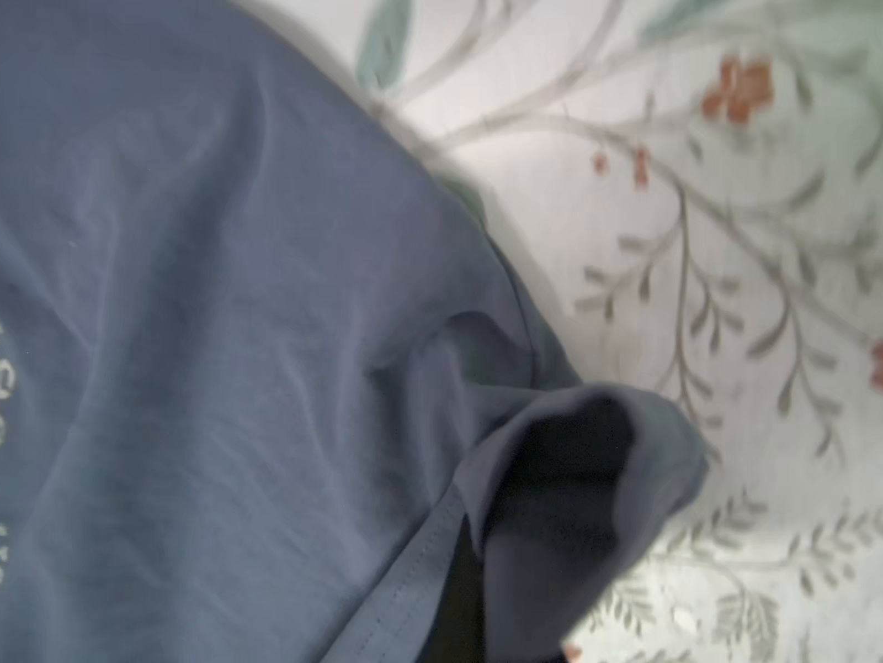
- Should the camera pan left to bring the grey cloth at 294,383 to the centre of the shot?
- Yes.
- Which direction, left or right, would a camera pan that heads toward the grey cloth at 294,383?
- Left.
